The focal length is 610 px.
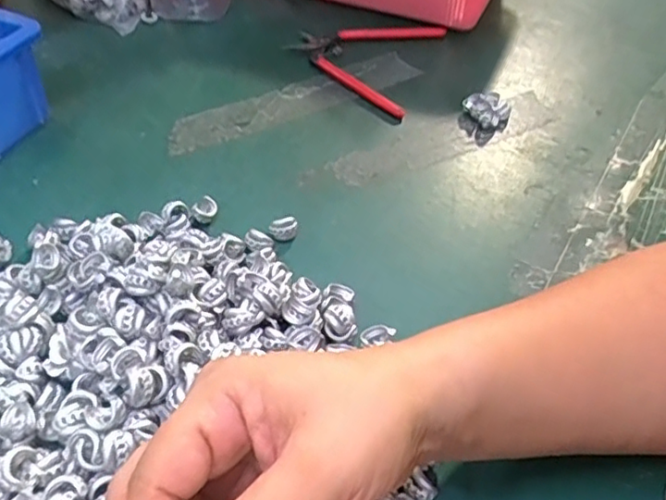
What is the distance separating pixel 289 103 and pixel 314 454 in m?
0.357

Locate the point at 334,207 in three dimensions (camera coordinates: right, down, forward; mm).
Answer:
(1, -28, 406)

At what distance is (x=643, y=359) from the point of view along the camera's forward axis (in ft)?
0.831

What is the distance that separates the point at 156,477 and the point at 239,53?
440mm

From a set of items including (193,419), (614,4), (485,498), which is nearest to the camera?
(193,419)

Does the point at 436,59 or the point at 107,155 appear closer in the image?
the point at 107,155

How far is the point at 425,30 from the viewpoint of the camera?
57.0cm

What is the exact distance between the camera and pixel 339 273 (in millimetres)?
372

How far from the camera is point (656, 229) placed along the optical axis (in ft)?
1.352

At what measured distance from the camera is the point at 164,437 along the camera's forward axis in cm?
19.2

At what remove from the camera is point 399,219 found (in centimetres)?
40.2

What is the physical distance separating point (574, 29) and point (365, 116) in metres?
0.275

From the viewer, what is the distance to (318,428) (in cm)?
18.8

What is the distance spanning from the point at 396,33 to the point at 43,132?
315 mm

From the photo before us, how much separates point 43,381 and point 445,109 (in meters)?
0.350

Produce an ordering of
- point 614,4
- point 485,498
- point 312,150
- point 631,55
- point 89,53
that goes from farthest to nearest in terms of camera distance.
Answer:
point 614,4
point 631,55
point 89,53
point 312,150
point 485,498

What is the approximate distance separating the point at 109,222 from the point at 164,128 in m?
0.118

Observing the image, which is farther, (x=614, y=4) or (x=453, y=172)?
(x=614, y=4)

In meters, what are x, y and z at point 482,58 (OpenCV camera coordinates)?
(0.134, -0.171, 0.551)

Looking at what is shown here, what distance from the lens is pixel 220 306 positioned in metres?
0.320

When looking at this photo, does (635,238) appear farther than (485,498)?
Yes

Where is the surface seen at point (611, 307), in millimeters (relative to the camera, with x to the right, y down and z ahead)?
(119, 25, 263)

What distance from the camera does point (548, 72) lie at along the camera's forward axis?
0.543 metres
